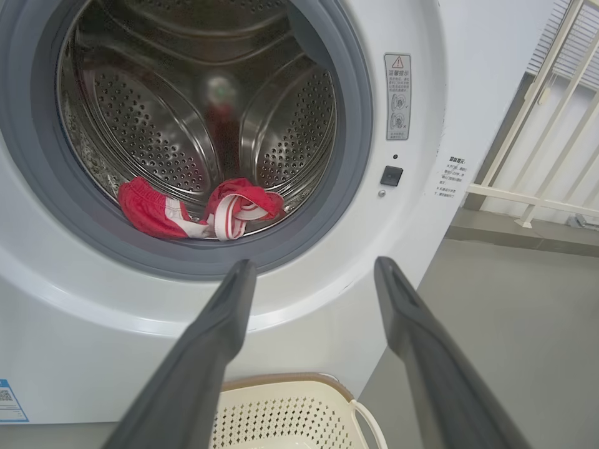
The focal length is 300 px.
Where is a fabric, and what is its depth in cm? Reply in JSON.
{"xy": [243, 203], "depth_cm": 40.9}
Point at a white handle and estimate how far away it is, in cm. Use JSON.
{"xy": [356, 404], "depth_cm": 43.2}
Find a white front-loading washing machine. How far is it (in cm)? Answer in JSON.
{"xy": [204, 117], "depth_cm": 54.0}
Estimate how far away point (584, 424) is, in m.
0.643
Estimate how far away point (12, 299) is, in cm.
30.3
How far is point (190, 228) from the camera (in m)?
0.390
